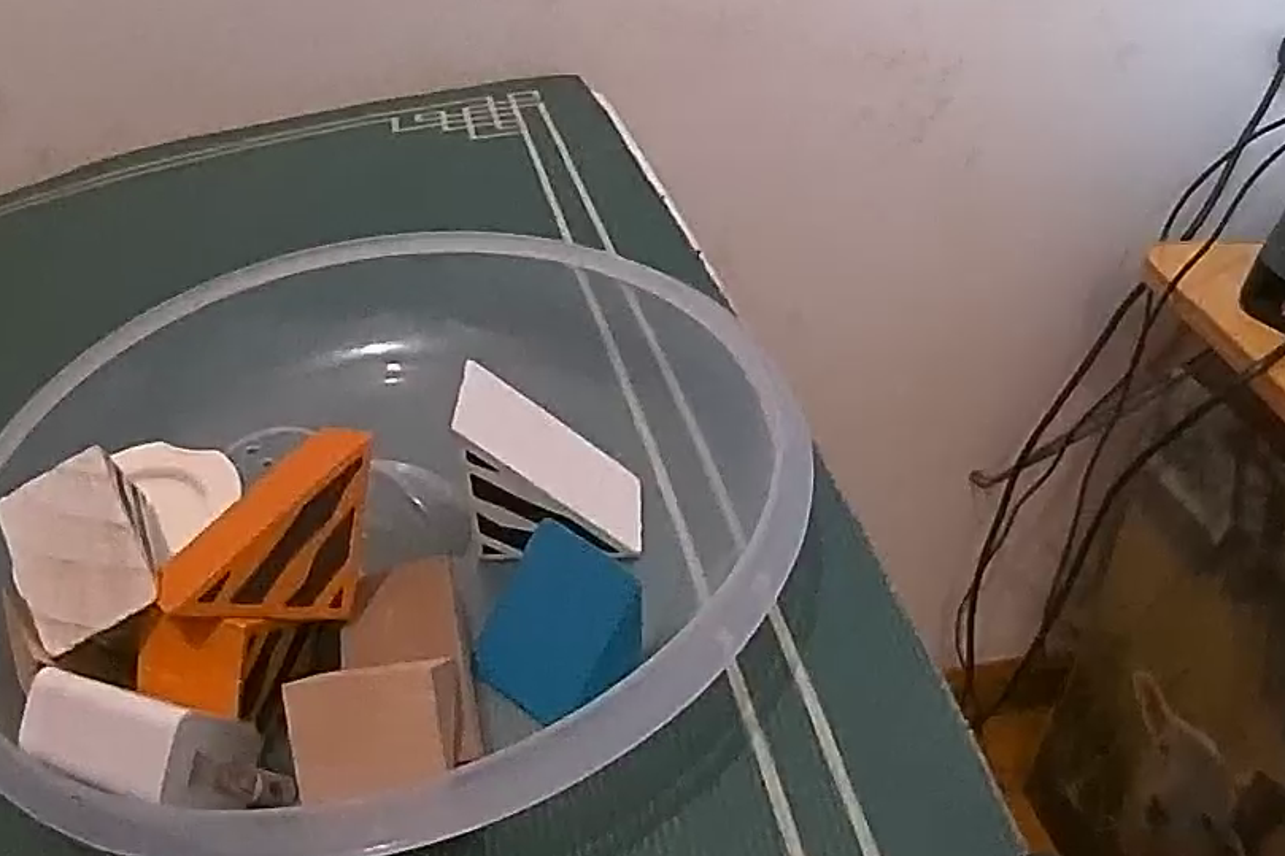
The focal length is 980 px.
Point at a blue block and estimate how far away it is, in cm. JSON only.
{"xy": [561, 639], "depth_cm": 20.3}
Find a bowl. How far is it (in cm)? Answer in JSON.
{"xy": [358, 331], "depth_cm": 30.2}
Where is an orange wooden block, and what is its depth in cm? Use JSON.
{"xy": [286, 553], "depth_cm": 19.7}
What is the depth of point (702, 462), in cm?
26.4
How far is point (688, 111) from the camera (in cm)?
55.8
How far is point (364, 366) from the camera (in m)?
0.301
